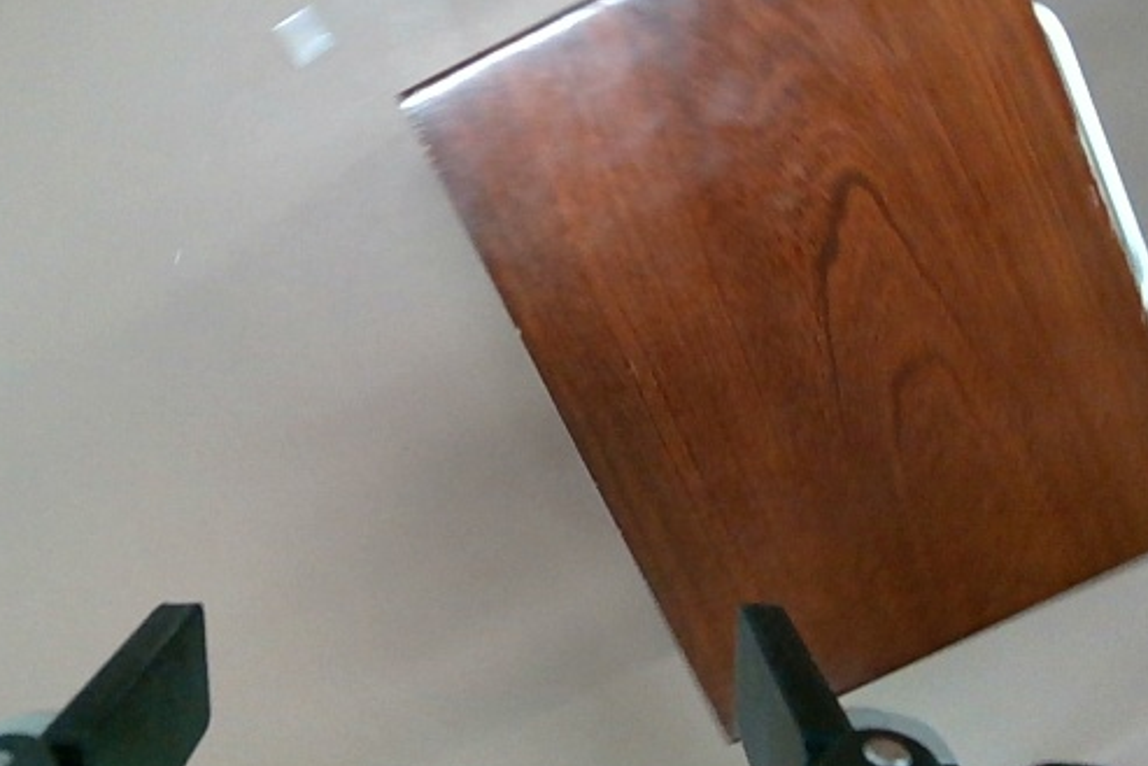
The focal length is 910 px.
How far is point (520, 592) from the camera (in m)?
0.639
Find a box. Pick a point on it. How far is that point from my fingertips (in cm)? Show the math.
Where the fingertips would meet: pixel (472, 626), depth: about 16.4 cm
Box: pixel (825, 252), depth: about 39.0 cm
Ahead = object depth - fingertip depth = 39.0 - 16.4 = 22.6 cm
Right of the fingertips: about 13.9 cm
Down from the fingertips: about -7.6 cm
Straight-line distance = sqrt(ahead^2 + right^2 + down^2) = sqrt(22.6^2 + 13.9^2 + (-7.6)^2) = 27.6 cm
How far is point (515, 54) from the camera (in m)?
0.371
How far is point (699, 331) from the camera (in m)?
0.395
